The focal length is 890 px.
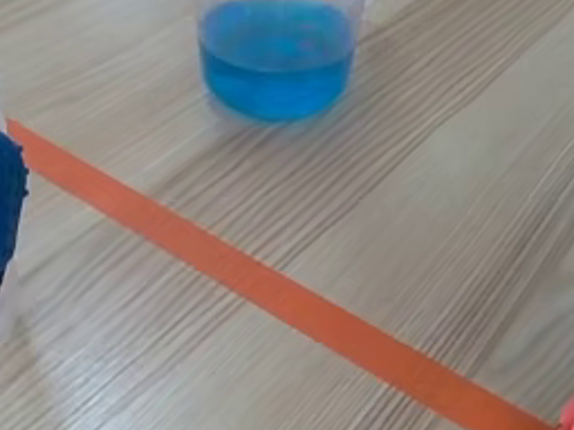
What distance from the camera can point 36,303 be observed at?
1.129 feet

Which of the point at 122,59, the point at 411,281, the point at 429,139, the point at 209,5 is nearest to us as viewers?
the point at 411,281

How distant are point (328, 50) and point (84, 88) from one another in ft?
0.435

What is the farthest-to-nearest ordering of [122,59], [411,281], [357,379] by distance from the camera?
1. [122,59]
2. [411,281]
3. [357,379]

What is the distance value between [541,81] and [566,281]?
0.514ft

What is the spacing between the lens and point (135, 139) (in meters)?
0.427

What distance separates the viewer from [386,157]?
424mm

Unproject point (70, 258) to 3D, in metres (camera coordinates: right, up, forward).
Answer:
(-0.088, -0.018, 0.363)

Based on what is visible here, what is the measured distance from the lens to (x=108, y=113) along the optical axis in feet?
1.452

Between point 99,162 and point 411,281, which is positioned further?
point 99,162

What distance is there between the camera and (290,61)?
41.2 centimetres

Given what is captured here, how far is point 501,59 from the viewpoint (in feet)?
1.630

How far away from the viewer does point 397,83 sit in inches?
18.65

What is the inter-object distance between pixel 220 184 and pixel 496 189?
128mm

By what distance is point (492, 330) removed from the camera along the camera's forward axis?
13.53 inches

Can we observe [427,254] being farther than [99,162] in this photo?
No

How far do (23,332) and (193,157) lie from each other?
12.4 cm

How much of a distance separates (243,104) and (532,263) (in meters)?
0.157

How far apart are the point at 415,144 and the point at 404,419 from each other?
0.164 metres

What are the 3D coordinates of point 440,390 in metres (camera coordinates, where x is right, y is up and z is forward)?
(0.055, -0.063, 0.320)

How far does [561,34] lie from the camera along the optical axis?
0.523 meters

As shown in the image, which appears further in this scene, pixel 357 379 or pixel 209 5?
pixel 209 5

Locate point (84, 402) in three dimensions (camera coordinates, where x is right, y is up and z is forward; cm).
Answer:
(-7.1, -6.5, 31.0)
